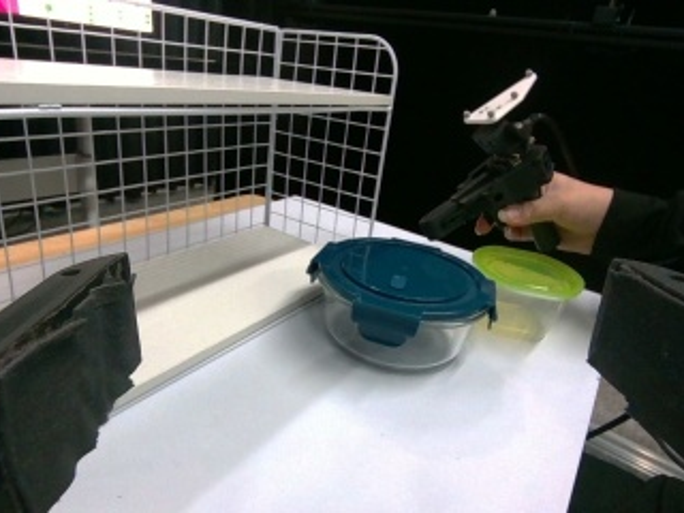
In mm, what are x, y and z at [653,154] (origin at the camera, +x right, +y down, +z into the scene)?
(693, -227, 1062)

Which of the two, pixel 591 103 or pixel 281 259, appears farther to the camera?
pixel 591 103

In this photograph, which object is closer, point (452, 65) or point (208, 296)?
point (208, 296)

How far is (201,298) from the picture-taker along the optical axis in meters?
0.414

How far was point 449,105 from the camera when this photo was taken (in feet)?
4.207

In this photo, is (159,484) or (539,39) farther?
(539,39)

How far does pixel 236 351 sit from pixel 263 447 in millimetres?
103

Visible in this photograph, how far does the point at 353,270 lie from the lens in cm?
39.0

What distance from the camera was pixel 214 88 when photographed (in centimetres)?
27.6

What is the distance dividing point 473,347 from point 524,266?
105 mm

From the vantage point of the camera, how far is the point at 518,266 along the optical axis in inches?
18.48

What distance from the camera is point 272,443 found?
0.287m

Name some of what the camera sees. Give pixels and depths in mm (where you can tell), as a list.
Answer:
- dark teal clip lid [400,298]: 352 mm
- white wire rack [189,161]
- lime-green lid [529,289]: 420 mm

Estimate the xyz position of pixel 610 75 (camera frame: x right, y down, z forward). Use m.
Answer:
(0.603, -0.407, 1.067)

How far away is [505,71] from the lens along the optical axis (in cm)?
118.4

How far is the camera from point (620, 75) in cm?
105.7

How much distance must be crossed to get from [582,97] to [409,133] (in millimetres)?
448

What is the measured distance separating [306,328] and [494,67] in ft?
3.412
